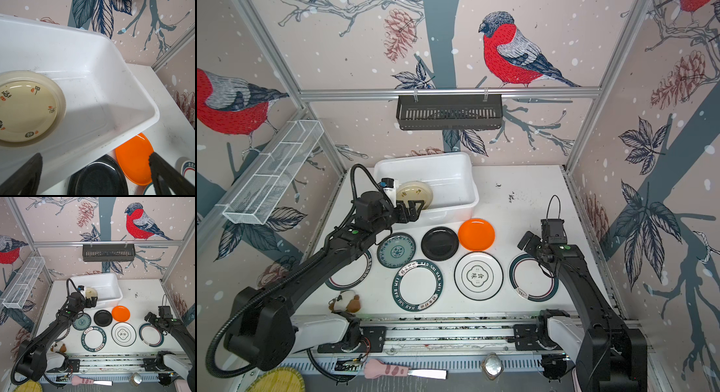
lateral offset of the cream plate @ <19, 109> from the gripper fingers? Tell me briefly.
Best guess: 18.6cm left.
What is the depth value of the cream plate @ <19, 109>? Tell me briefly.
27.2cm or so.
